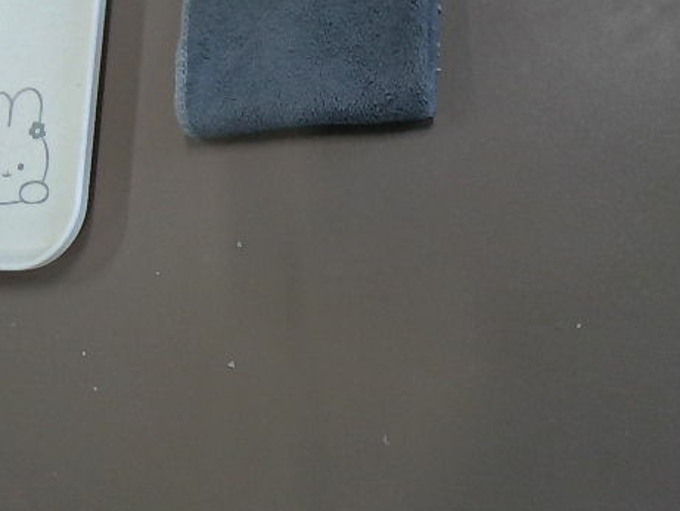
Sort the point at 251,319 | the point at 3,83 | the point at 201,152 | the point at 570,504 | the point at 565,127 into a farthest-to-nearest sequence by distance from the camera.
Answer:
the point at 3,83 > the point at 201,152 > the point at 251,319 > the point at 565,127 > the point at 570,504

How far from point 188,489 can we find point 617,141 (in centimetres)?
24.2

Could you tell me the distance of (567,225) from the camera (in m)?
0.278

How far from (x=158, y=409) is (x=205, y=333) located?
0.043m

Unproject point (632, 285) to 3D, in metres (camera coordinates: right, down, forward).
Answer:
(0.116, 0.012, 0.267)

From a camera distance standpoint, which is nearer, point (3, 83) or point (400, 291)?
point (400, 291)

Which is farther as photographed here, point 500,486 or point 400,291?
point 400,291

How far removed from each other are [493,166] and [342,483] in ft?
0.494

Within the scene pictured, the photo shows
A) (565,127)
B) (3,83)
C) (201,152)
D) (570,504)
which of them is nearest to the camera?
(570,504)

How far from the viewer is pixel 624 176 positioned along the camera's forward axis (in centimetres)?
27.3

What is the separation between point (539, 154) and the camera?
285mm

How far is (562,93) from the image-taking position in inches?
11.25

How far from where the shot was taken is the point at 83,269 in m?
0.349

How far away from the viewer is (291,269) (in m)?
0.314

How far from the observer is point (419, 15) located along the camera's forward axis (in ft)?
0.982

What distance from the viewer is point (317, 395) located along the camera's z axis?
0.988 feet

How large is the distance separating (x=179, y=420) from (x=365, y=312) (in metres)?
0.102

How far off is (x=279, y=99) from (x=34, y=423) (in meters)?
0.201

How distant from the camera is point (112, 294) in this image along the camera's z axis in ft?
1.122

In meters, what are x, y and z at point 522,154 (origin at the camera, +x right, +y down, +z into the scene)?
(0.078, -0.043, 0.287)

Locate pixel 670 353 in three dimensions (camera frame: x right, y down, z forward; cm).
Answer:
(12.8, 3.8, 25.9)

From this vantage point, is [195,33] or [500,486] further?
[195,33]

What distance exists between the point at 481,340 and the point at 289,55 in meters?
0.156
